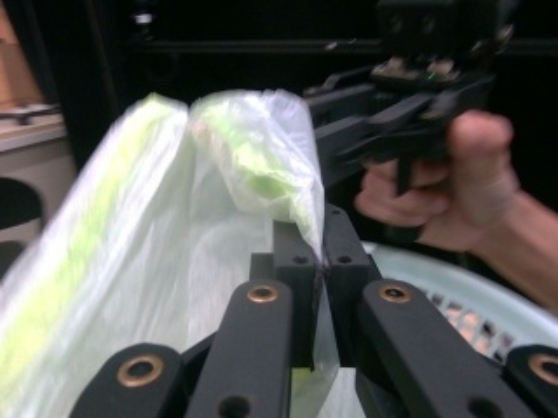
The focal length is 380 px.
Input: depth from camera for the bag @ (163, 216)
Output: Around 0.132m.
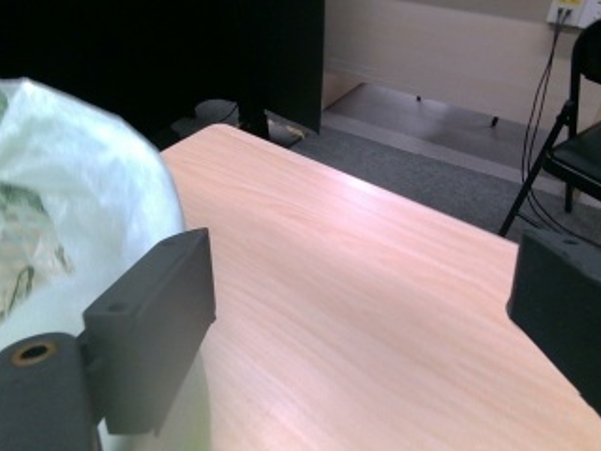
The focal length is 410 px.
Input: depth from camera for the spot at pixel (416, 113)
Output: Around 1.956m.
